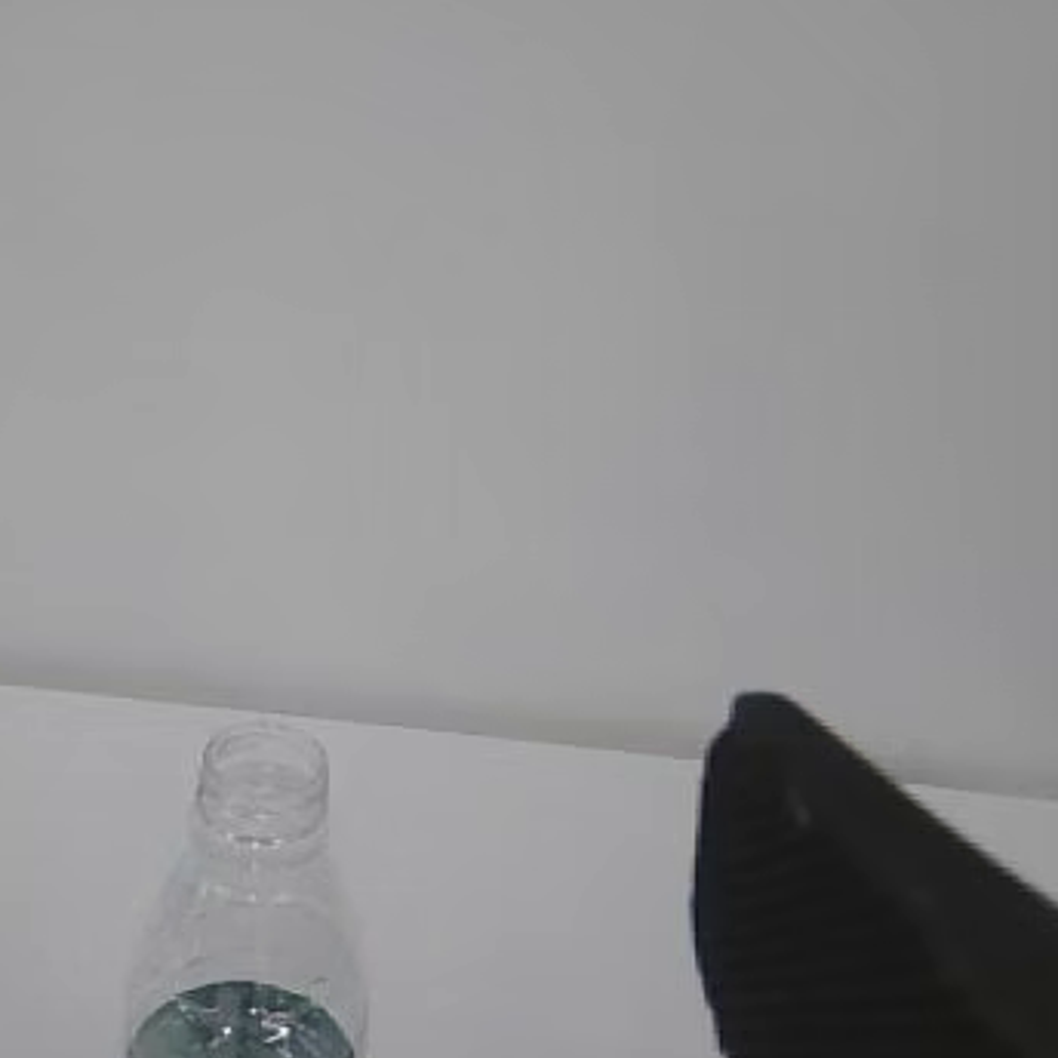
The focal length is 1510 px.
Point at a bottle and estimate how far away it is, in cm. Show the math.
Pixel: (250, 1010)
Endpoints: (134, 972), (362, 980)
Apparent size = sqrt((362 - 134)^2 + (980 - 972)^2) = 228 px
True size ≈ 5.3 cm
Distance from the camera = focal length * true size / apparent size = 1510 * 5.3 / 228 = 35.1 cm
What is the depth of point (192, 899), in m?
0.34
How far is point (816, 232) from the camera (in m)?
0.55
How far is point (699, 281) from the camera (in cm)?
56.4
